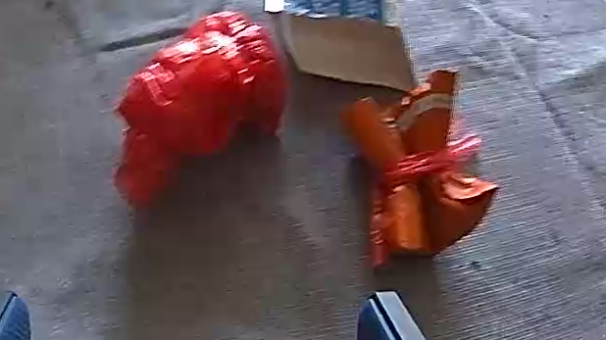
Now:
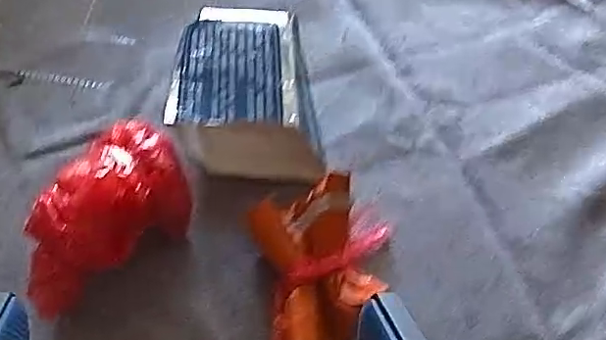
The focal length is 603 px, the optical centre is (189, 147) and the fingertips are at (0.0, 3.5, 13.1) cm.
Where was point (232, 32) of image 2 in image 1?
out of view
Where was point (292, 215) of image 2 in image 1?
[391, 115]
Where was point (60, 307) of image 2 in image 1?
[150, 190]
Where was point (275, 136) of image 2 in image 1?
[366, 42]
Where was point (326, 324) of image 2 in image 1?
[427, 224]
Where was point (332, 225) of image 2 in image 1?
[435, 125]
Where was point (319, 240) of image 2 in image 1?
[420, 140]
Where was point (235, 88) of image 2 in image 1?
out of view
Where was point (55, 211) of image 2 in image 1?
[157, 86]
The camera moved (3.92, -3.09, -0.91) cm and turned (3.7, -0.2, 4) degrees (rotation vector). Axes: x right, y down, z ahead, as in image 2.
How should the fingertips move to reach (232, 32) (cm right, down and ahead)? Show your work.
In image 1: out of view, so can't triangulate
Depth by eye ≈ 27.5 cm
Right of the camera = (x − centre x) × depth / focal length = (232 − 189) × 27.5 / 603 = 2.0 cm
Down from the camera = (y − centre y) × depth / focal length = (32 − 147) × 27.5 / 603 = -5.2 cm
Offset = (right, down, depth) − fingertips = (2.0, -5.2, 27.5) − (0.0, 3.5, 13.1) = (2.0, -8.7, 14.4) cm
Is that point where the fingertips would close? no
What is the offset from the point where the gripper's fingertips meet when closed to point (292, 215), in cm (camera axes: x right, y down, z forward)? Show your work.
In image 1: (391, 115)
Lens distortion: small
With the camera's turn undone = (391, 115) rotated by (-3.7, 0.2, -4) degrees = (392, 140)
Shift in x = 392 − 292 = 100 px
Pixels from centre = 392 − 189 = 203 px
Depth = (focal length × move right − pixels from centre × move ahead) / shift = (603 × 3.92 − 203 × (-0.91)) / 100 = (2363.76 − (-184.73)) / 100 = 2548.49 / 100 = 25.5 cm
Right of the camera = (x − centre x) × depth / focal length = (292 − 189) × 25.5 / 603 = 4.4 cm
Down from the camera = (y − centre y) × depth / focal length = (215 − 147) × 25.5 / 603 = 2.9 cm
Offset = (right, down, depth) − fingertips = (4.4, 2.9, 25.5) − (0.0, 3.5, 13.1) = (4.4, -0.6, 12.4) cm
Is that point where the fingertips would close? no
